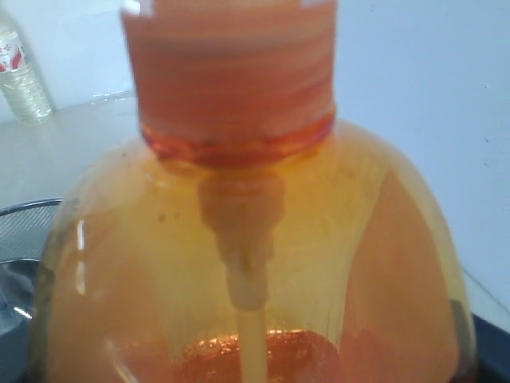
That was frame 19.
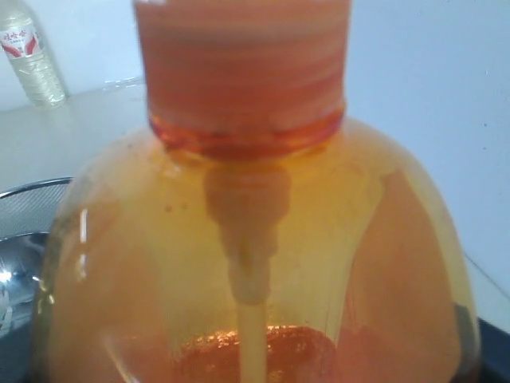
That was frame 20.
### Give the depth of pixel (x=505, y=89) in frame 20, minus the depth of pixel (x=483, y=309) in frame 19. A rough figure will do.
-4 cm

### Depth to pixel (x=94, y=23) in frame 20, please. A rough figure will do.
77 cm

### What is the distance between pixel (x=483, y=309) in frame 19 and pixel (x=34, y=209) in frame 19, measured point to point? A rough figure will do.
35 cm

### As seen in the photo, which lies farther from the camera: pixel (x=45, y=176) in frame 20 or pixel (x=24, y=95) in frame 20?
pixel (x=24, y=95) in frame 20

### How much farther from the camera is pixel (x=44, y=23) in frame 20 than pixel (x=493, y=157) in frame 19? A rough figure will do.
51 cm

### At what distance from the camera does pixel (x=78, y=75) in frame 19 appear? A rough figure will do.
79 cm

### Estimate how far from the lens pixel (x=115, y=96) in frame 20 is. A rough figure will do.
77 cm

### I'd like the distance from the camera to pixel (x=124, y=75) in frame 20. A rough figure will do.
83 cm

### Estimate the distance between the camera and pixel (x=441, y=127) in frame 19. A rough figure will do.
29 cm

